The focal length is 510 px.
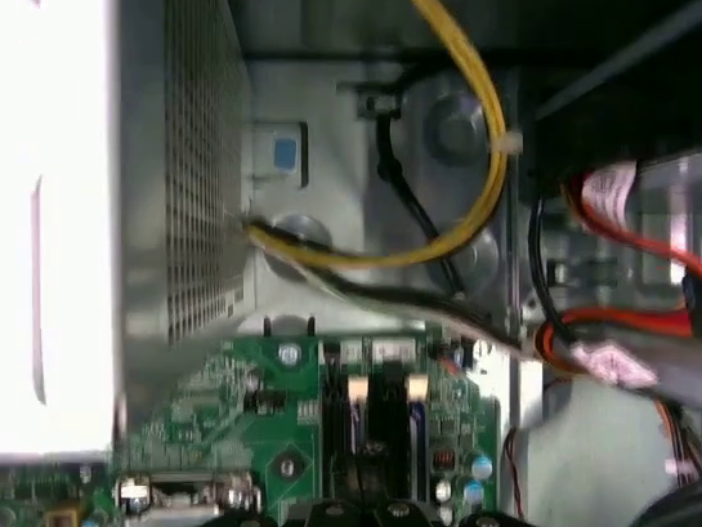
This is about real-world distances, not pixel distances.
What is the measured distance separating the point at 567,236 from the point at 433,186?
5.7 centimetres

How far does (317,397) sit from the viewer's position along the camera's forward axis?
19.2 centimetres

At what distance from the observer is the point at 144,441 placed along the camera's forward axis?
185mm

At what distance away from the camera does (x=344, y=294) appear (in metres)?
0.185

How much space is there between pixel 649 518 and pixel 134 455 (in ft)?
0.569

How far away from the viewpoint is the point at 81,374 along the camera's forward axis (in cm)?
4.8

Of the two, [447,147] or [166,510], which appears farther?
[447,147]

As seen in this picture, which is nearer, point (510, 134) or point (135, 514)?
point (510, 134)

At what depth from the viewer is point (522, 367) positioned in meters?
0.206

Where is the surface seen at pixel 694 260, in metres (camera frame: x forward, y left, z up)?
(0.129, -0.084, 0.001)

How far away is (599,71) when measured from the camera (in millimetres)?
159

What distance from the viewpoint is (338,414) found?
7.46 inches

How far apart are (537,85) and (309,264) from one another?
11.5 centimetres

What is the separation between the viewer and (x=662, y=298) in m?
0.209

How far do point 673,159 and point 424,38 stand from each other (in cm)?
9.2

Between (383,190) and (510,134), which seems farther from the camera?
(383,190)

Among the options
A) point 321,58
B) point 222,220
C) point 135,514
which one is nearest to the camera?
point 222,220

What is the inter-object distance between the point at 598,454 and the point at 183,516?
172mm

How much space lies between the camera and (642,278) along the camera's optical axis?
20.9 centimetres

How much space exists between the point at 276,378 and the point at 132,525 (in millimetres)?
74

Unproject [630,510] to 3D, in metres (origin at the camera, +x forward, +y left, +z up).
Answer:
(0.222, -0.120, -0.107)

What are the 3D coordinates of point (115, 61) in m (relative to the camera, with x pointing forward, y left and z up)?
(0.050, 0.024, 0.020)

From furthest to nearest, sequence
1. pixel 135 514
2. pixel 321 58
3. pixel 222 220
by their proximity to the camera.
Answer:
pixel 321 58
pixel 135 514
pixel 222 220
